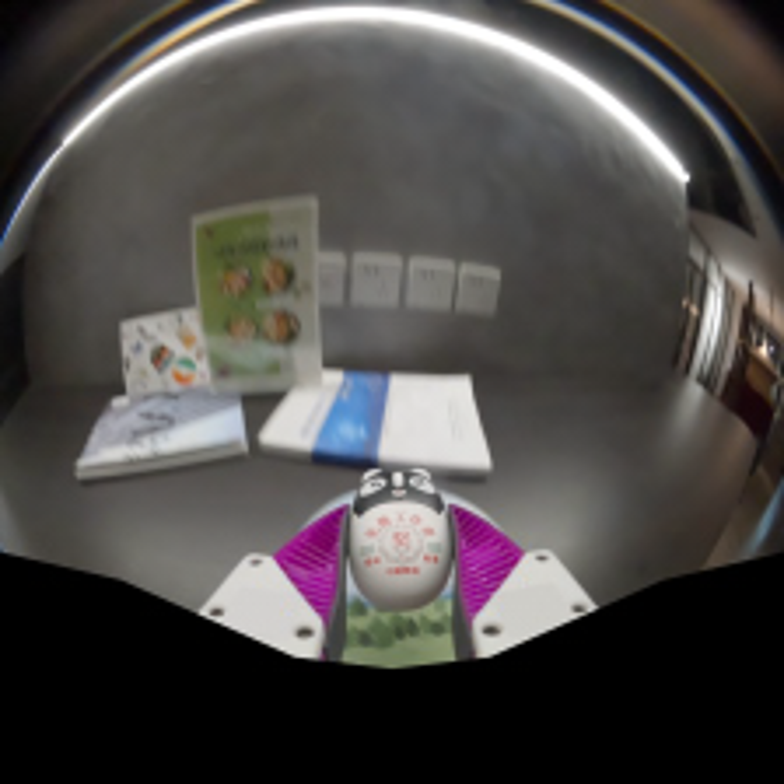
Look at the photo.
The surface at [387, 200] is 348 mm above the table.
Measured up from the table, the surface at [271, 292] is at 185 mm.
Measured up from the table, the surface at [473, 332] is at 104 mm.
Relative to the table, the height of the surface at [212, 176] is 416 mm.
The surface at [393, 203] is 344 mm above the table.
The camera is 256 mm above the table.
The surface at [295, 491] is 0 mm above the table.
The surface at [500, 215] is 356 mm above the table.
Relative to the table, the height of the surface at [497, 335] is 101 mm.
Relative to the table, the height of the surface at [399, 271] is 216 mm.
